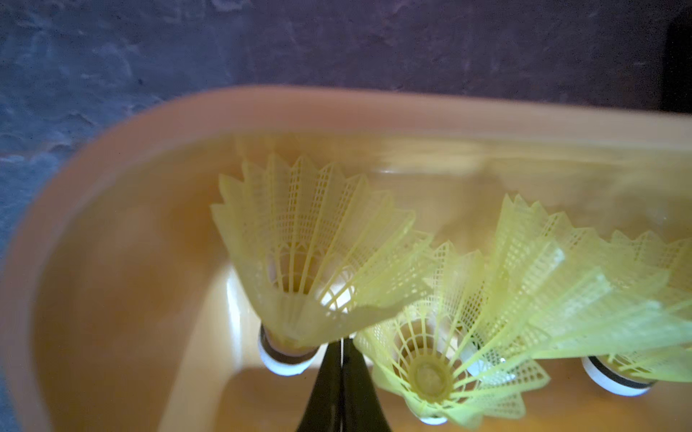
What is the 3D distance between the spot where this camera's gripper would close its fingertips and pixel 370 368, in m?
0.018

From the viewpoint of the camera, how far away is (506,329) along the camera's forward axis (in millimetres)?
100

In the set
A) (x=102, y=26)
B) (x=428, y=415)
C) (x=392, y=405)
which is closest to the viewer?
(x=102, y=26)

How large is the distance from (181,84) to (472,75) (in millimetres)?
112

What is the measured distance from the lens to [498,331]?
0.333 feet

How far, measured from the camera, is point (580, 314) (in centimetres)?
9.2

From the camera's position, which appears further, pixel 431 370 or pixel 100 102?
pixel 431 370

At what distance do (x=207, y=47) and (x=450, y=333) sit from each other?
14.6cm

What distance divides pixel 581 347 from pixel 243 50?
0.547 feet

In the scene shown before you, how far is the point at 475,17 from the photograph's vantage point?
0.306ft

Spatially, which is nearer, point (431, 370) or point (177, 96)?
point (177, 96)

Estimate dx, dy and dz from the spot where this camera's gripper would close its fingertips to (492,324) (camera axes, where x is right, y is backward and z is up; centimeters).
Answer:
(6.3, -0.7, 0.7)

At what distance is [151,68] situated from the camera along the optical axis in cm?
8.7

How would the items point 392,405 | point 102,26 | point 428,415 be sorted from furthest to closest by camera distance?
point 392,405, point 428,415, point 102,26

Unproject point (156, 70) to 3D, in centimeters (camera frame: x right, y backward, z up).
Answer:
(-6.7, -8.7, 4.8)

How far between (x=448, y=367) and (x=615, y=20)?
0.154 m

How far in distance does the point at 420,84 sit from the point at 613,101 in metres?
0.090

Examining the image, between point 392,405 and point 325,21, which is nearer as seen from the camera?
point 325,21

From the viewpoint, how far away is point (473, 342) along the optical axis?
107mm

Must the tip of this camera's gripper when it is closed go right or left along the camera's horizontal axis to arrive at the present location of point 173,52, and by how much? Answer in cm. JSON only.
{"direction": "left", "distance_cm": 6.0}

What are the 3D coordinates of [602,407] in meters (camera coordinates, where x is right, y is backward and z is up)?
(0.153, -0.142, -0.107)

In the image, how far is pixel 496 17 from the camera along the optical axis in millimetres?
94

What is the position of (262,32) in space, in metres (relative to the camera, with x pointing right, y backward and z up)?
(-0.029, -0.087, 0.061)

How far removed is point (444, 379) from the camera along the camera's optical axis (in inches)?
4.33

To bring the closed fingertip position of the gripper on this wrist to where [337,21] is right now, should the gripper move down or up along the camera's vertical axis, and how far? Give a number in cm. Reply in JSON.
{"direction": "up", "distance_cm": 11.7}

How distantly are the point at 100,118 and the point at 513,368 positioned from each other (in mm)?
189

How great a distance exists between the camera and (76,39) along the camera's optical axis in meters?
0.082
